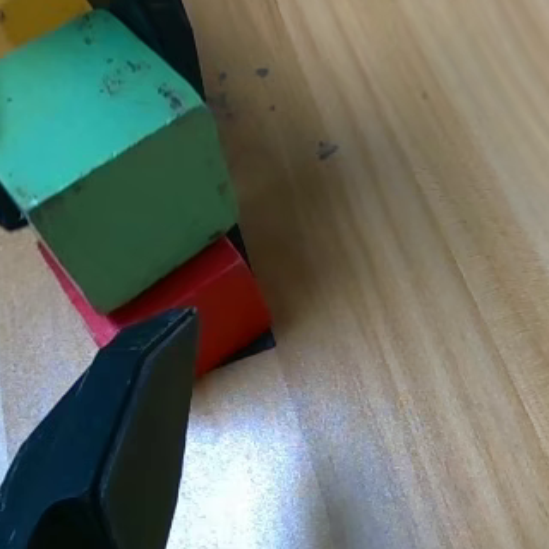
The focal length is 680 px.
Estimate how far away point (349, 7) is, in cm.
24.9
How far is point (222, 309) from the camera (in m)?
0.173
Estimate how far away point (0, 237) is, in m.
0.217
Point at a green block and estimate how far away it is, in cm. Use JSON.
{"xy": [95, 134], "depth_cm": 12.8}
